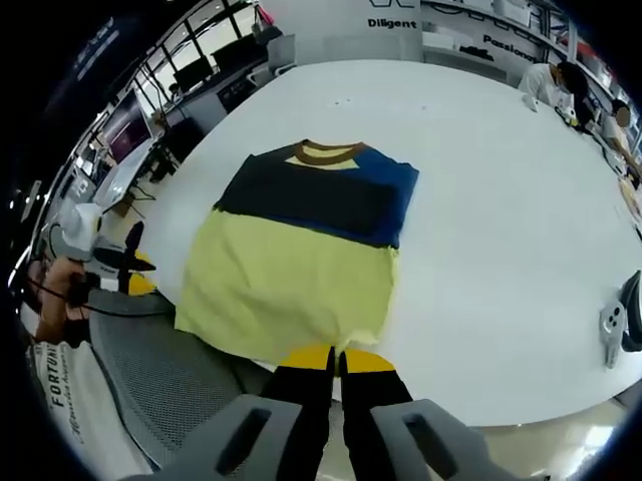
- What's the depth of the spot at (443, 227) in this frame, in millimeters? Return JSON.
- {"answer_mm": 256}
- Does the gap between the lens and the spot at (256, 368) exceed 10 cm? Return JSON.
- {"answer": true}
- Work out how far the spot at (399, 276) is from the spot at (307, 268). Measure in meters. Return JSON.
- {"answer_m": 0.115}
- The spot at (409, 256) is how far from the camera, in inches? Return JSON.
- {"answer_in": 9.8}
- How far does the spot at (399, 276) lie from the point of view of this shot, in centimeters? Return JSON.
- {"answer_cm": 24.0}
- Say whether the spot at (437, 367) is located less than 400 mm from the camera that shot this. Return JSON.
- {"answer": true}
